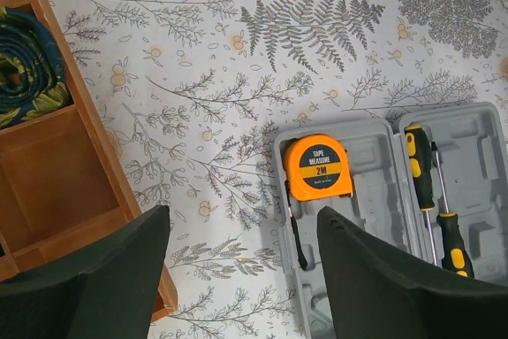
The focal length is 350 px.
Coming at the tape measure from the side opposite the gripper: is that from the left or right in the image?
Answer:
right
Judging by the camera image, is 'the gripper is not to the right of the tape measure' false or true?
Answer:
true
